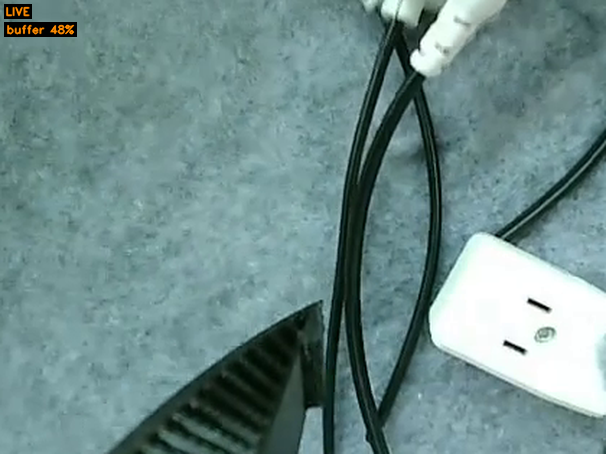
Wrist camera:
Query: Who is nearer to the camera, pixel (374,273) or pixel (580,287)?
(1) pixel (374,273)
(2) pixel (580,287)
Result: 2
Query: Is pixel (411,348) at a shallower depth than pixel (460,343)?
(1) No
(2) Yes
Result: 1
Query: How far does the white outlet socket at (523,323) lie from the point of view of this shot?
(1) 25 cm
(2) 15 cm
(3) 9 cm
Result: 2
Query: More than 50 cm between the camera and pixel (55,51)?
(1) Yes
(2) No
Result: 2
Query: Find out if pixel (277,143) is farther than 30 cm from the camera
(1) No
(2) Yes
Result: 1
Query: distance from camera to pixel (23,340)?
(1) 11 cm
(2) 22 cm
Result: 2
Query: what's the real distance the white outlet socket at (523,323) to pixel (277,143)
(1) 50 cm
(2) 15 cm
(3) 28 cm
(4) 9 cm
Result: 4
